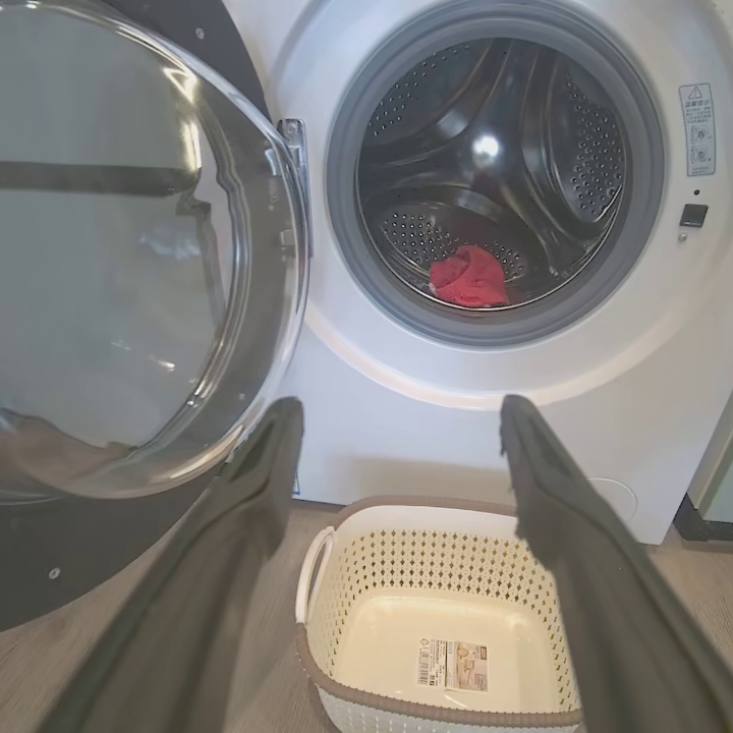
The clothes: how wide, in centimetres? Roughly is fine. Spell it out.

Eight centimetres

